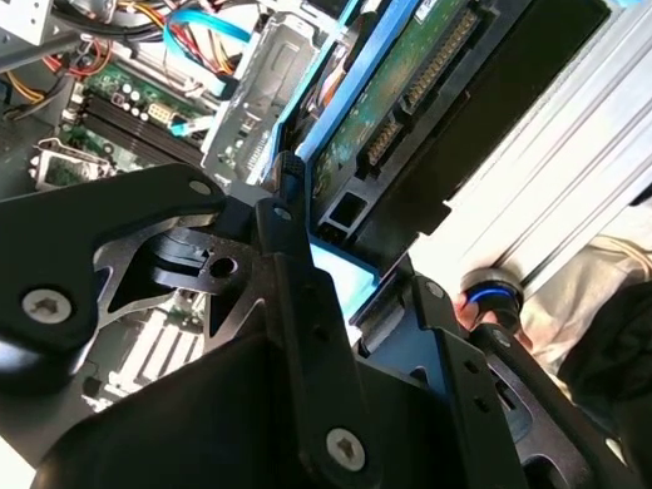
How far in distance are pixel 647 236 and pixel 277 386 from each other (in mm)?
796

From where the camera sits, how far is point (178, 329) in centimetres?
57.3

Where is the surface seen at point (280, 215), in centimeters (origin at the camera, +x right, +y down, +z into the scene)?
(-1.1, -0.7, 12.0)

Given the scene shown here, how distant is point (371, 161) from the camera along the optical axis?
12.6 cm

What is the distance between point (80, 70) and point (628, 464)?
80.3cm

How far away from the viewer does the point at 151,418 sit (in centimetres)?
6.2

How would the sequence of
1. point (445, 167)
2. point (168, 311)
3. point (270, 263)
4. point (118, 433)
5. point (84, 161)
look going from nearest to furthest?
point (118, 433) < point (270, 263) < point (445, 167) < point (84, 161) < point (168, 311)

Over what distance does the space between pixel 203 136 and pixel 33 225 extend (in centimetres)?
39.6

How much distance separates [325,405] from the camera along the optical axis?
0.229 ft

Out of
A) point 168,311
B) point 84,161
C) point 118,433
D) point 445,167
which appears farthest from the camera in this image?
point 168,311

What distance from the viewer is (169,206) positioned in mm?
98

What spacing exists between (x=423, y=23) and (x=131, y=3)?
328 millimetres

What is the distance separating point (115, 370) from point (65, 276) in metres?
0.465

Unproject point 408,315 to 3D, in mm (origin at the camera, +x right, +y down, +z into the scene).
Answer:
(20, 18, 125)

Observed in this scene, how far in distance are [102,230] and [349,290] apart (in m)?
0.074

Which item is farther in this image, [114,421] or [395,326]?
[395,326]

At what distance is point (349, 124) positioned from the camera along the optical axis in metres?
0.144

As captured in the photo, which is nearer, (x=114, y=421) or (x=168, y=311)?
(x=114, y=421)

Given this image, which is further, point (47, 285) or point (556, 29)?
point (556, 29)

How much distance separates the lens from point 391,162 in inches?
4.87

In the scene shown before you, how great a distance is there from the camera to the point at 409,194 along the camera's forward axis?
0.127m

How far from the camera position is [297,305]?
85 millimetres

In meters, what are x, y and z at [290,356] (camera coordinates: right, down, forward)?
(-0.005, 0.017, 0.075)
